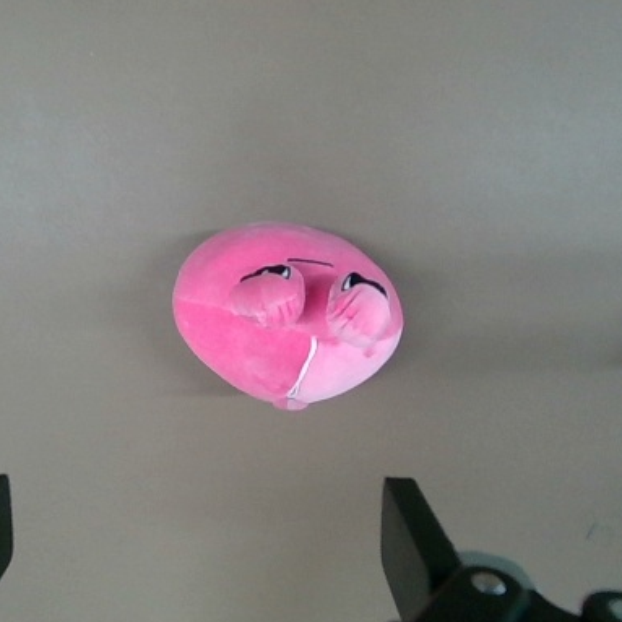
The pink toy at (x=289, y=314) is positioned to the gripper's right.
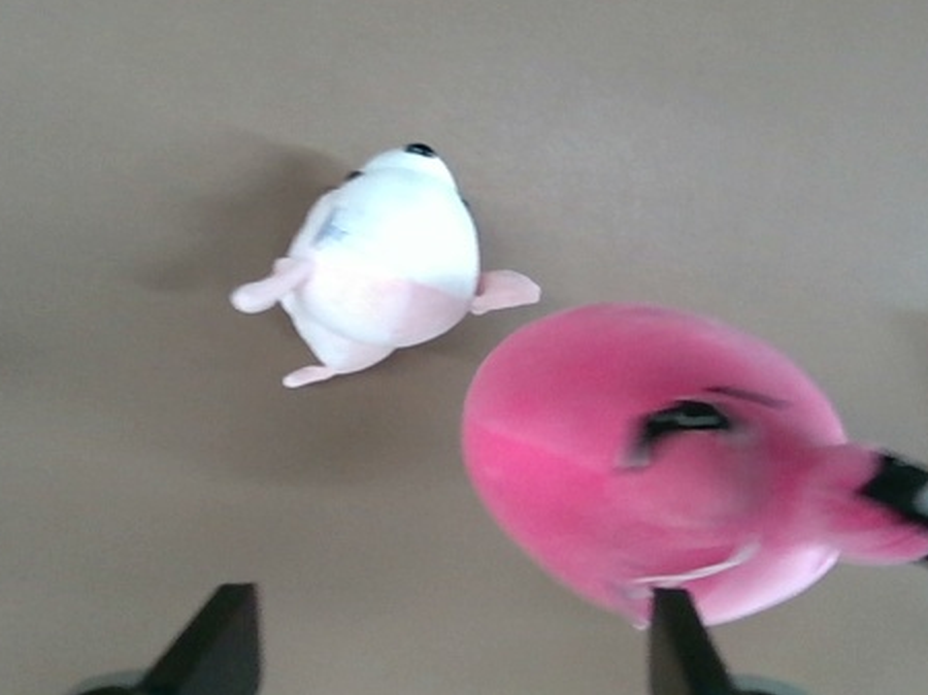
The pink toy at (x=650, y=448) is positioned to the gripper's right.
